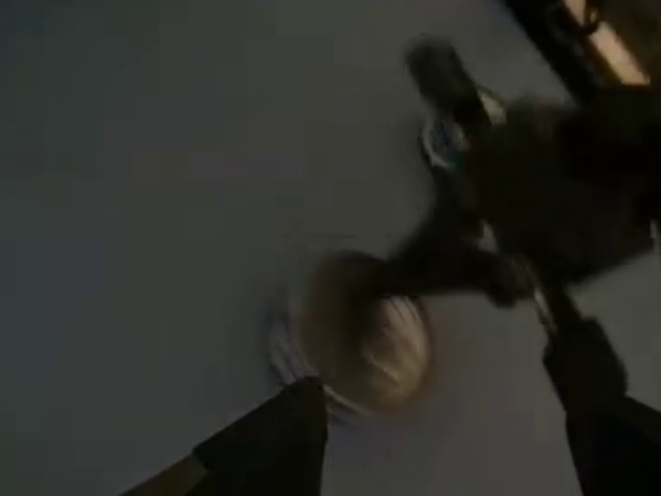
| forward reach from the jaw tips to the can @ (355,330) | 177 millimeters. |
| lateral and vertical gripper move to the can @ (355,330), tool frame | Left: 30 millimeters, down: 56 millimeters. |
